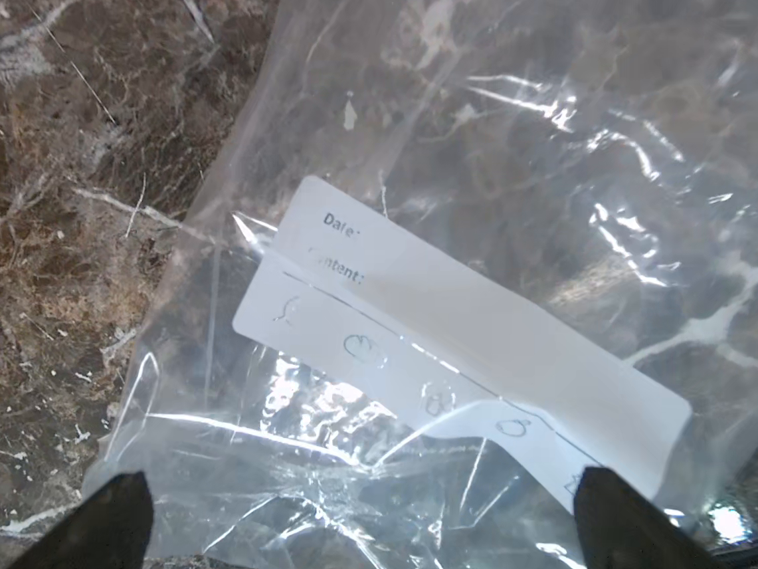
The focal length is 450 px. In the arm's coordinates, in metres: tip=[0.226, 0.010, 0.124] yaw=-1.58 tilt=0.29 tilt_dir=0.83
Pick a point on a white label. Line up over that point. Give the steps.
White label: pixel (357, 298)
Spot straight below the gripper: (398, 367)
Gap right in the picture ≈ -0.015 m
Gap up in the picture ≈ 0.019 m
Picture right, in the arm's axes = (cos(yaw), sin(yaw)) = (cos(-1.58), sin(-1.58)) = (-0.009, -1.000)
Picture up, in the arm's axes = (-sin(yaw), cos(yaw)) = (1.000, -0.009)
Move = gap right × picture right + gap up × picture up = -0.015 × (-0.009, -1.000) + 0.019 × (1.000, -0.009) = (0.019, 0.015) m
Goal = tip + move = (0.226, 0.010) + (0.019, 0.015) = (0.245, 0.025) m
Length of the move = √(0.019² + 0.015²) = 0.024 m
Already lined up (within 0.02 m)? 0.024 ≥ 0.02, so no
